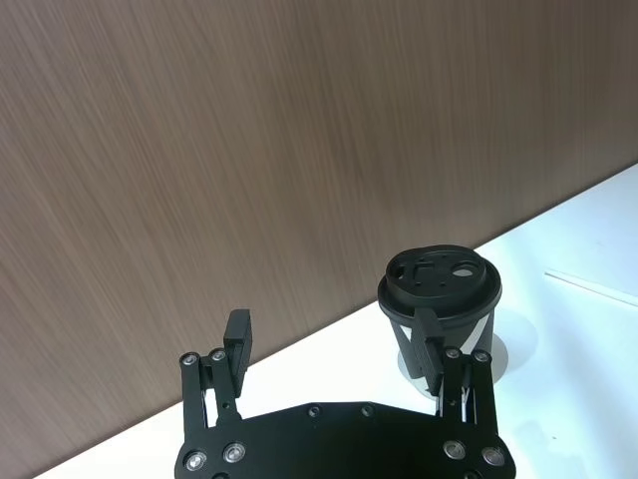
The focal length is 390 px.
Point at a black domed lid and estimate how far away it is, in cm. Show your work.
Position in the image: (444, 278)
Endpoints: (379, 288), (499, 279)
Apparent size = √((499 - 379)² + (288 - 279)²) = 120 px
Actual size ≈ 8.5 cm
Depth = focal length × actual size / apparent size = 390 × 8.5 / 120 = 27.6 cm
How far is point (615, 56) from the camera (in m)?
0.51
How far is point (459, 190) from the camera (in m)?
0.47
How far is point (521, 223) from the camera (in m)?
0.53
